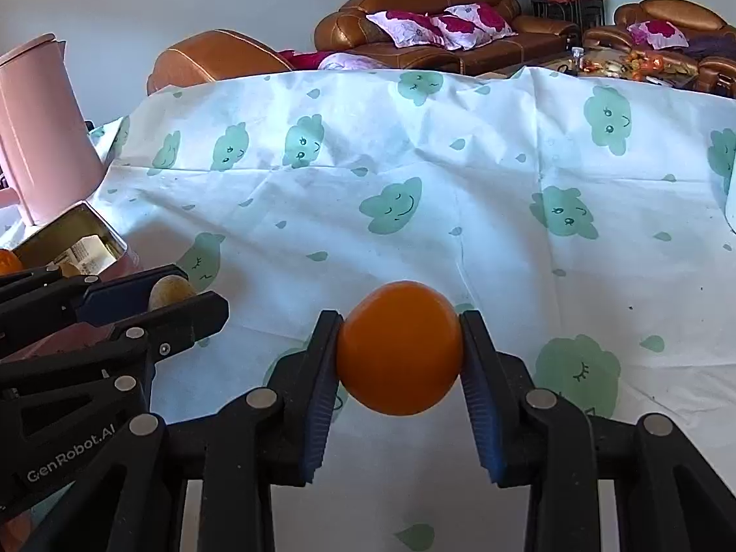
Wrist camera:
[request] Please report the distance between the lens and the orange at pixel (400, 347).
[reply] 97 millimeters.
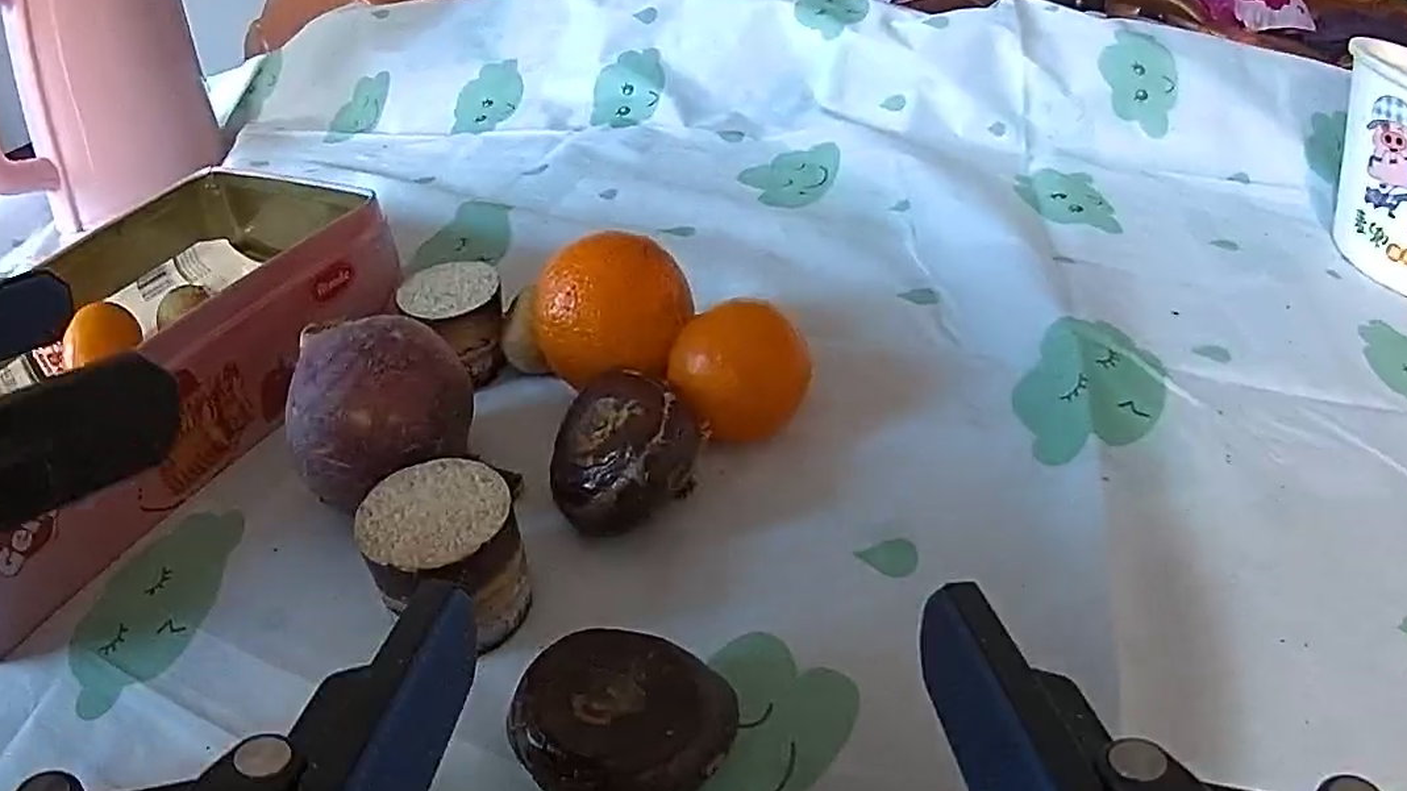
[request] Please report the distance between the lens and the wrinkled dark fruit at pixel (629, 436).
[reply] 176 millimeters.
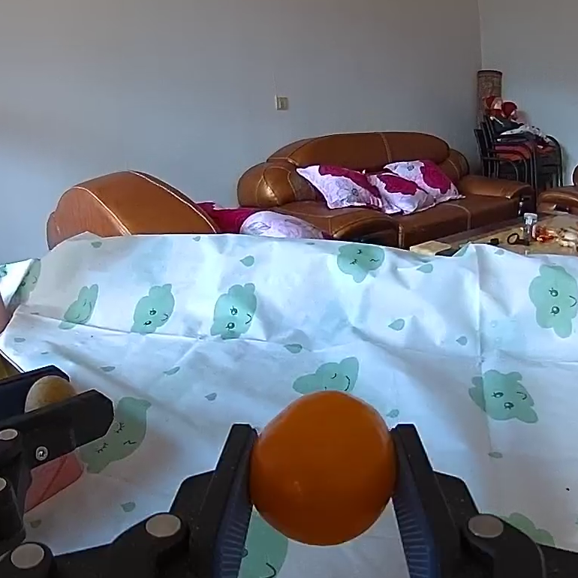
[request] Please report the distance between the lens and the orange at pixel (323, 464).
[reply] 98 millimeters.
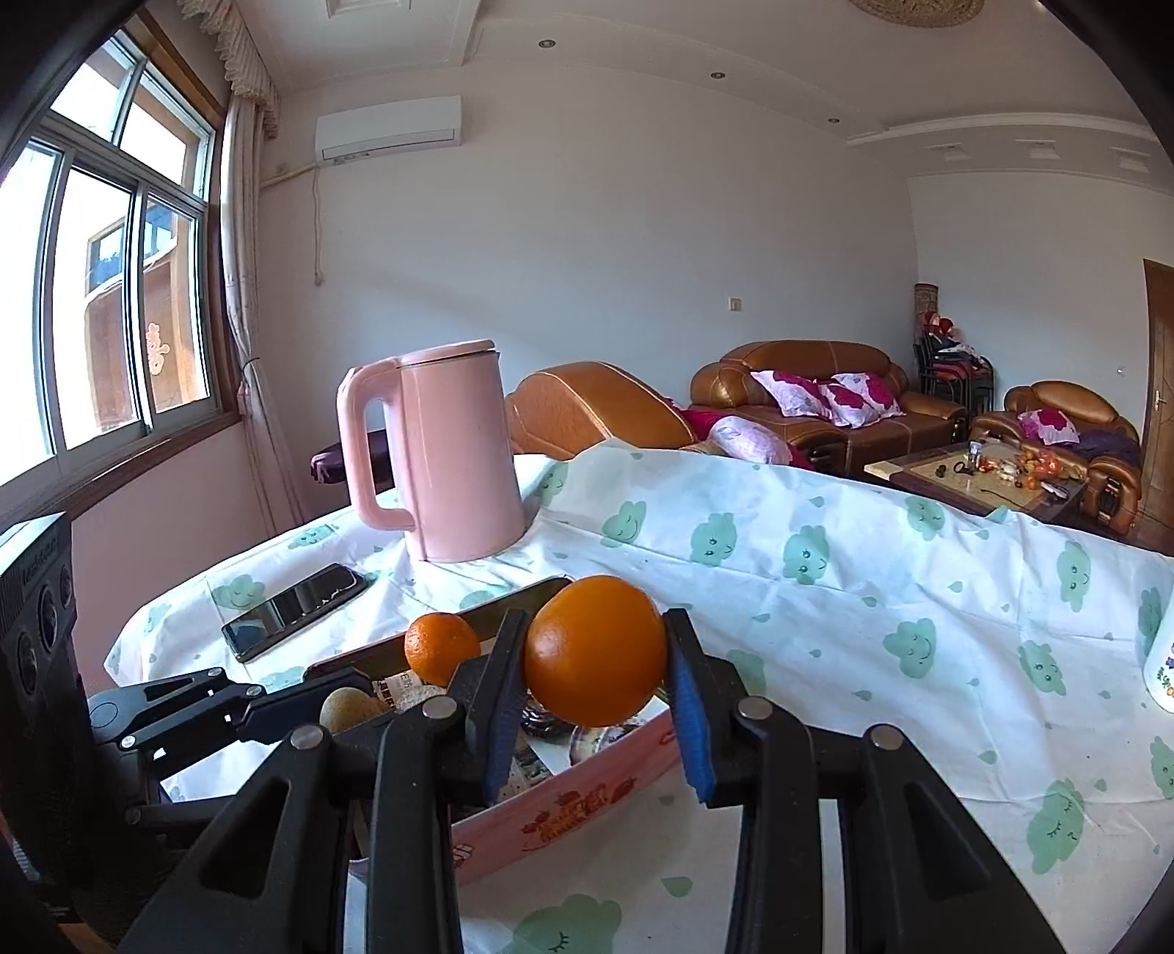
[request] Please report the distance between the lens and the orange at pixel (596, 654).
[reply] 97 millimeters.
